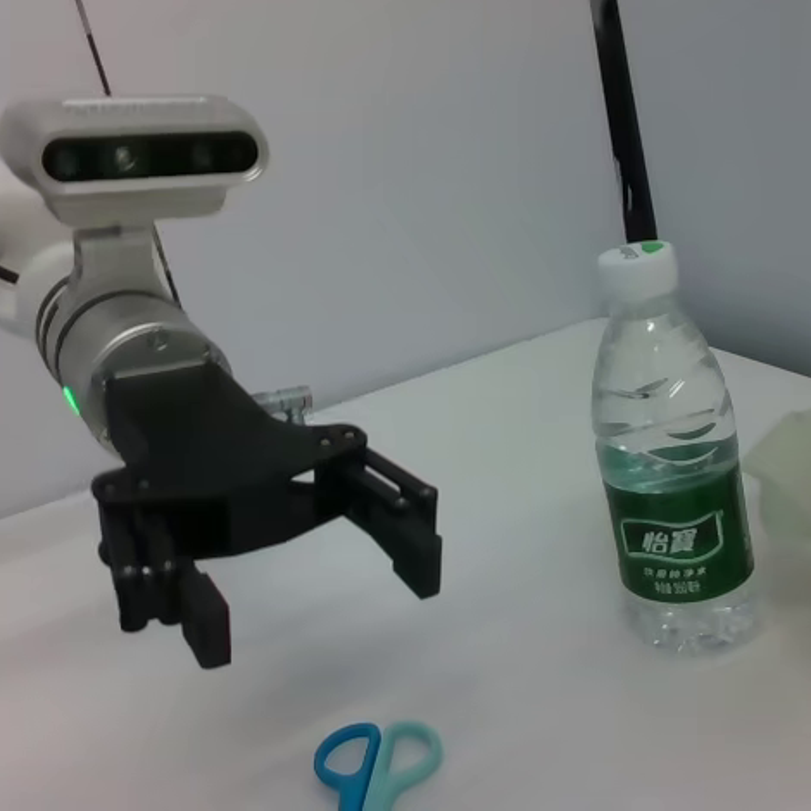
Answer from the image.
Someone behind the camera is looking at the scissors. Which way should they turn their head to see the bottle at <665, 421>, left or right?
right
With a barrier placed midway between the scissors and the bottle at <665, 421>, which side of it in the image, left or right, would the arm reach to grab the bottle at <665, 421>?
right
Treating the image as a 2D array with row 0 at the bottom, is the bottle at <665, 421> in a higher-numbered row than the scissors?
yes
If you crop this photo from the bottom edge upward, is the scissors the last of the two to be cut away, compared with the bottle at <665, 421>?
no
